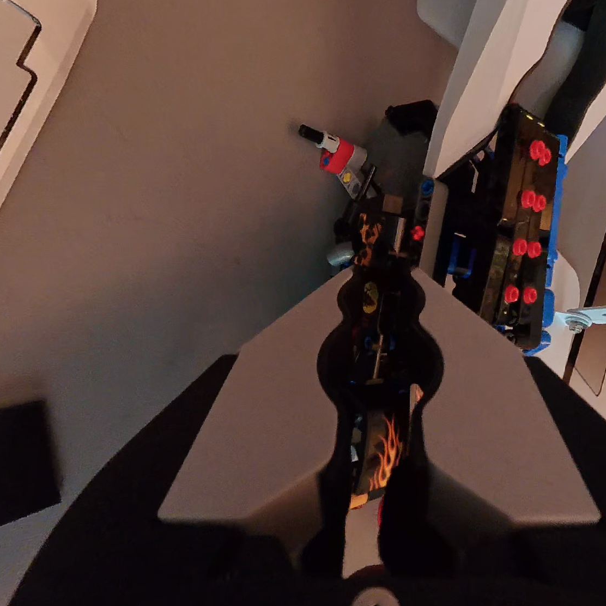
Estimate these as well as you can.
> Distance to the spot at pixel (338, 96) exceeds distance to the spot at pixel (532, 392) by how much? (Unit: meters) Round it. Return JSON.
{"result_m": 0.12}
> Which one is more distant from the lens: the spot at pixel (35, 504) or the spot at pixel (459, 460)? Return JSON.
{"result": "spot at pixel (35, 504)"}
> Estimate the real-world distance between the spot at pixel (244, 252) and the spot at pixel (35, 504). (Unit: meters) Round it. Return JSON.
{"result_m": 0.10}
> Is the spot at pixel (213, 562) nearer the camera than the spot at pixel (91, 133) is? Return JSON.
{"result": true}
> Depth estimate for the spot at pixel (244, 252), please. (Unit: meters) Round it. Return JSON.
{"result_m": 0.18}
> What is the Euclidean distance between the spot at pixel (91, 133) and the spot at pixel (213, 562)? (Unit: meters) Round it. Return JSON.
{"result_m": 0.13}
